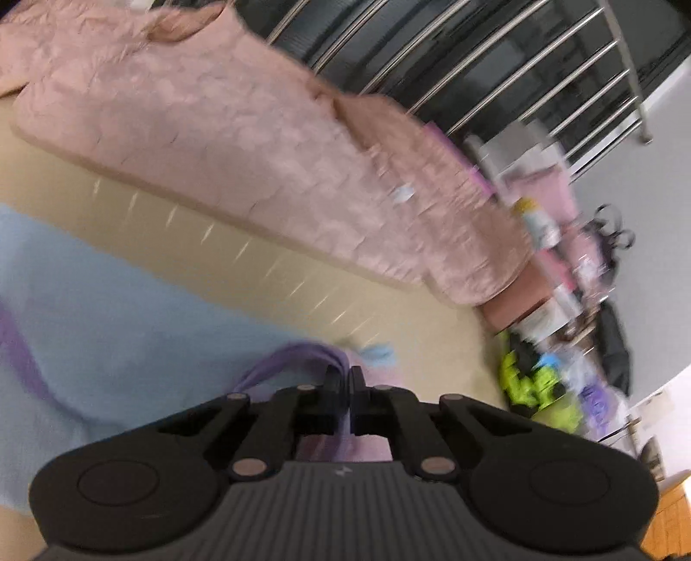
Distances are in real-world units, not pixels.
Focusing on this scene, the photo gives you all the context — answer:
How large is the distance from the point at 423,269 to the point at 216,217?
0.931 ft

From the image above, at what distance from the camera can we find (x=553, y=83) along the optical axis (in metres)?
0.674

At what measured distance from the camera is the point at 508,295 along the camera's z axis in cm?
49.5

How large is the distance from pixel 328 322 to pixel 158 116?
0.860 feet

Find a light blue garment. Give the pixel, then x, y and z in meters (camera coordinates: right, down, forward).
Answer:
[108, 328], at (-0.121, 0.017, 0.133)

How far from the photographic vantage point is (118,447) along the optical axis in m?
0.055

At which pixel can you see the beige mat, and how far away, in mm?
[267,246], 265 mm

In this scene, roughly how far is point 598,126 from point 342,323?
3.992 feet

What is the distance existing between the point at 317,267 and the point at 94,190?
0.663 ft

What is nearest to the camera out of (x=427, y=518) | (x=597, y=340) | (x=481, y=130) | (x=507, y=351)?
(x=427, y=518)

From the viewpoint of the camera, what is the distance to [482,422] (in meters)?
0.082

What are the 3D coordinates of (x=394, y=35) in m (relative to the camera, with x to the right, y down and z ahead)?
(0.124, -0.642, 0.603)

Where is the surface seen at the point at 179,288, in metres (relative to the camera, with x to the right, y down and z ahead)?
(-0.099, -0.004, 0.176)

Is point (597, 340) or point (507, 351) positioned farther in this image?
point (597, 340)

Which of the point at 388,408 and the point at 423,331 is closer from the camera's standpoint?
the point at 388,408

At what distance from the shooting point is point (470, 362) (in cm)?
40.3

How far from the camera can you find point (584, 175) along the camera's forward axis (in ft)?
3.056

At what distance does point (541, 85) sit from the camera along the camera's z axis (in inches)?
27.07

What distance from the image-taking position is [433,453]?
0.213ft
